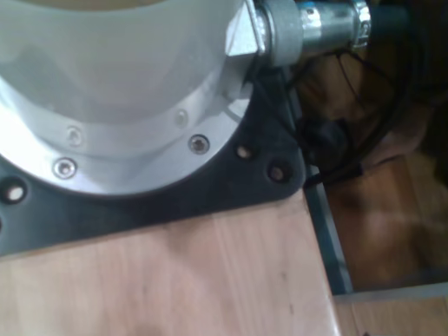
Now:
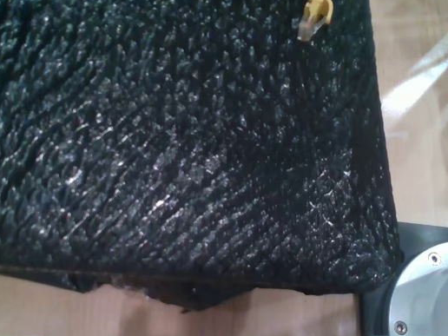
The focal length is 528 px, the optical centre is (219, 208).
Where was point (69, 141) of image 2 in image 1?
out of view
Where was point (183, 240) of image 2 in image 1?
out of view
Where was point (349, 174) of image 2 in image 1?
out of view
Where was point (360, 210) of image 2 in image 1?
out of view
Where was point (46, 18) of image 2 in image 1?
out of view
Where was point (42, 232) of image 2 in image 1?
out of view
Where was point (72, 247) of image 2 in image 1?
out of view
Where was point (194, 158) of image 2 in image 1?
out of view
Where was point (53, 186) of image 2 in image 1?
out of view
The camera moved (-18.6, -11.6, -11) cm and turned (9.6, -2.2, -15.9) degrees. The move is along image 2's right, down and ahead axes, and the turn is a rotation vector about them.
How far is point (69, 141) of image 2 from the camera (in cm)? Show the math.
In image 1: out of view, so can't triangulate
Estimated depth ≈ 24.3 cm
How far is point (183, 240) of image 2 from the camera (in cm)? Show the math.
In image 1: out of view, so can't triangulate
Estimated depth ≈ 23.9 cm
